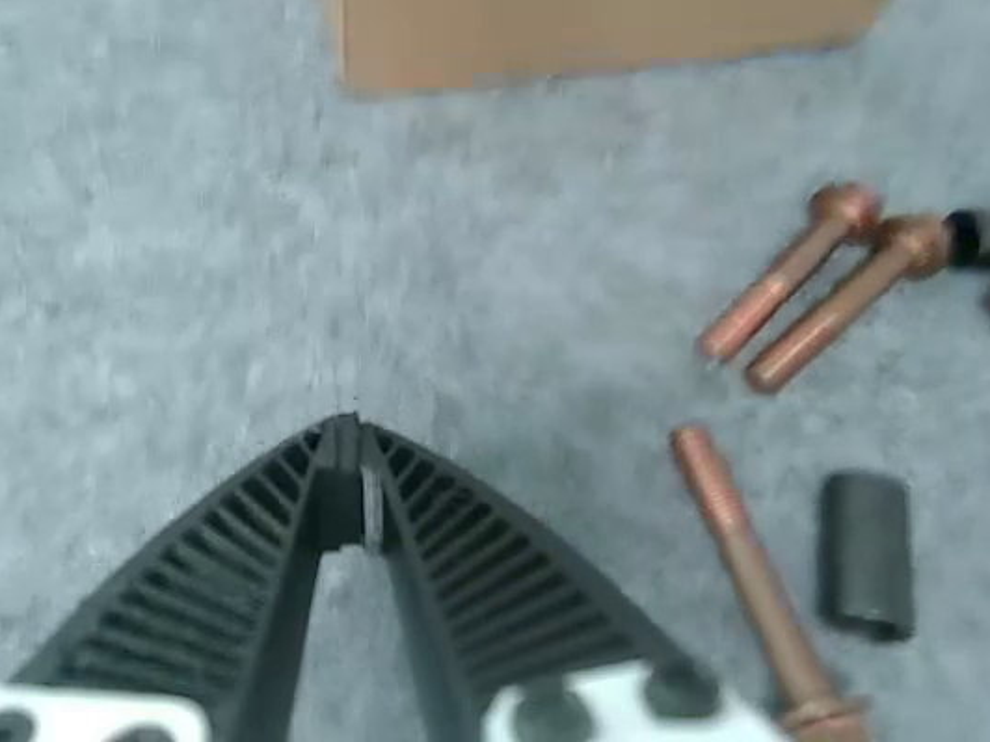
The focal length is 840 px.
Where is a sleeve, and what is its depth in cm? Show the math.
Pixel: (866, 553)
Opposite edges: (866, 471), (866, 636)
Apparent size = 636 - 471 = 165 px
Real size ≈ 3.7 cm
Distance = focal length * real size / apparent size = 840 * 3.7 / 165 = 18.8 cm
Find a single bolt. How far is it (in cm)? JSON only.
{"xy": [747, 579], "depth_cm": 18.9}
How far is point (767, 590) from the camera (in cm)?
18.6
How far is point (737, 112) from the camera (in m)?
0.28
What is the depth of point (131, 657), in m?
0.08
